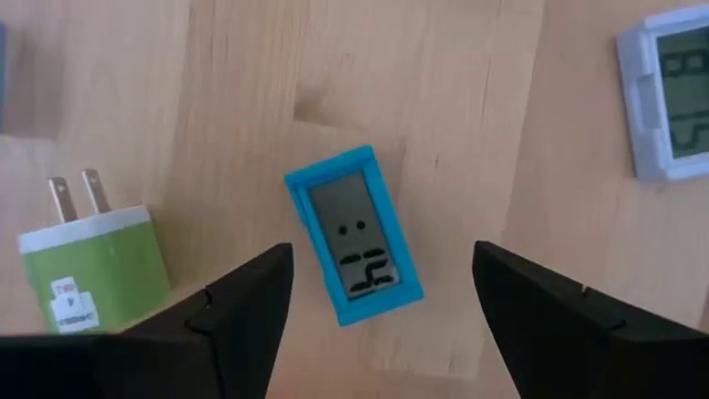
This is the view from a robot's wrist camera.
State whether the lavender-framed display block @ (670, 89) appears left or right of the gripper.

Right, that's it.

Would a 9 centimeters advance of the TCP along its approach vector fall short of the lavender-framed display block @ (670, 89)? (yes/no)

no

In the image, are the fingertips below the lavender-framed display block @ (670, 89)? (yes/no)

Yes.

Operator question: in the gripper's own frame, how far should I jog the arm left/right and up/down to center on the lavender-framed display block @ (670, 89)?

Go 11.2 centimeters to the right and 4.7 centimeters up.

